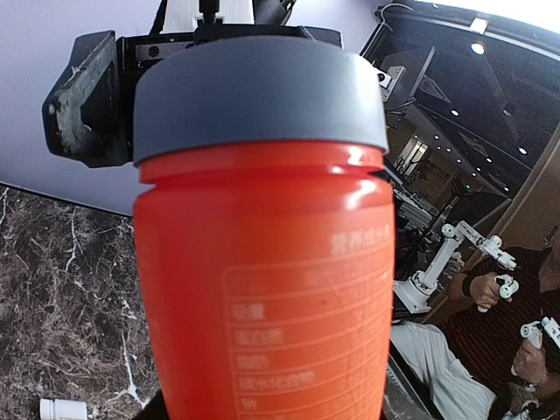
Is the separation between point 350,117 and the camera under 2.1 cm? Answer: No
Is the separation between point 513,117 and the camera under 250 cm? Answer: No
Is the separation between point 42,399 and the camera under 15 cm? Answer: No
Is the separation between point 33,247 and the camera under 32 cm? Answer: No
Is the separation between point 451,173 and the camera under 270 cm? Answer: No
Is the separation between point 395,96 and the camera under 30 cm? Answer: No
